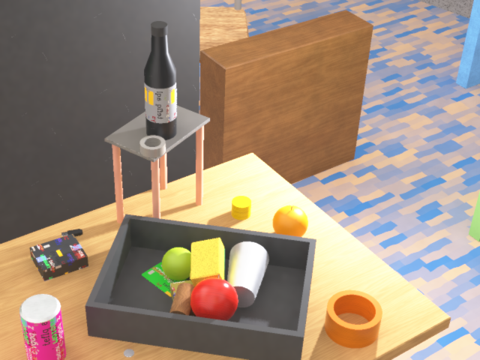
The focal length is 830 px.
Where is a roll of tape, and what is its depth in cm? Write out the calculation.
Location: (152, 150)
Opposite edges: (140, 147), (165, 147)
Apparent size = 165 - 140 = 25 px
Physical size ~ 4.6 cm
Depth = focal length * physical size / apparent size = 830 * 4.6 / 25 = 152.7 cm
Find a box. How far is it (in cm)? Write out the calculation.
Location: (58, 257)
Opposite edges: (35, 264), (82, 249)
Apparent size = sqrt((82 - 35)**2 + (264 - 249)**2) = 49 px
Physical size ~ 9.4 cm
Depth = focal length * physical size / apparent size = 830 * 9.4 / 49 = 159.2 cm
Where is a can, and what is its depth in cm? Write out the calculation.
Location: (43, 328)
Opposite edges: (22, 330), (62, 325)
Apparent size = sqrt((62 - 22)**2 + (330 - 325)**2) = 40 px
Physical size ~ 6.5 cm
Depth = focal length * physical size / apparent size = 830 * 6.5 / 40 = 134.9 cm
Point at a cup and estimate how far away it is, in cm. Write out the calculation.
Location: (247, 271)
Opposite edges: (229, 269), (261, 280)
Apparent size = sqrt((261 - 229)**2 + (280 - 269)**2) = 34 px
Physical size ~ 6.3 cm
Depth = focal length * physical size / apparent size = 830 * 6.3 / 34 = 153.8 cm
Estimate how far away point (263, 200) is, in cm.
181.2
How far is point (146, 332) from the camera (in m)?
1.443
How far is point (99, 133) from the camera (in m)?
1.991
